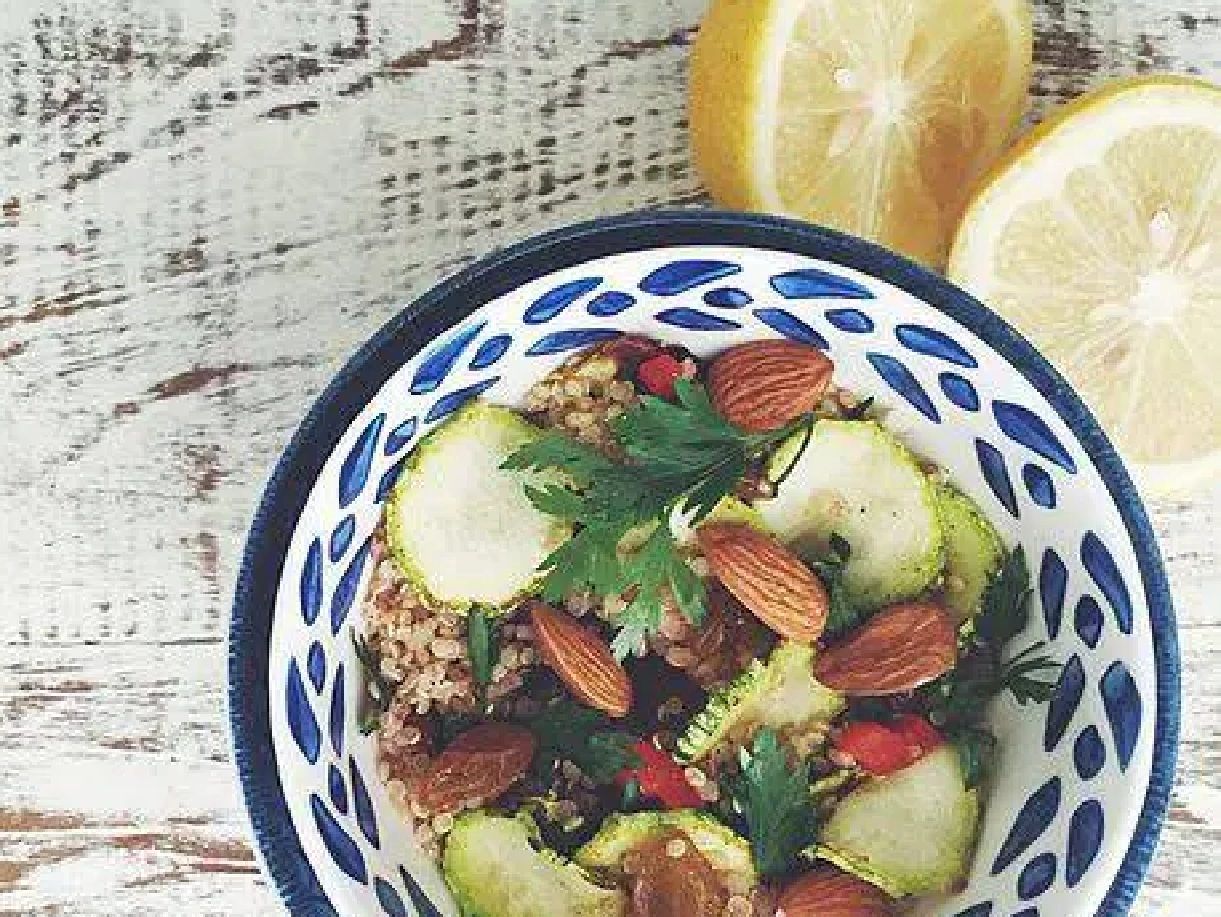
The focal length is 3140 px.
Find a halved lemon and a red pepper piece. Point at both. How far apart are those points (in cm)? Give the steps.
Halved lemon: pixel (1115, 265), depth ≈ 54.0 cm
Red pepper piece: pixel (889, 745), depth ≈ 52.2 cm
Offset across the image ≈ 9.1 cm
Depth offset = 54.0 − 52.2 = 1.8 cm
Total distance = √(offset across the image² + depth offset²) = √(9.1² + 1.8²) = 9.3 cm
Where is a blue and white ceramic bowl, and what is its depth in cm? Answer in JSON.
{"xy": [1030, 803], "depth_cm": 51.5}
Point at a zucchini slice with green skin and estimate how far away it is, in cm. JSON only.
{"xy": [470, 513], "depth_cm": 51.9}
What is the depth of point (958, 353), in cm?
49.9
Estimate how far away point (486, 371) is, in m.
0.514
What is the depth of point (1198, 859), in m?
0.579
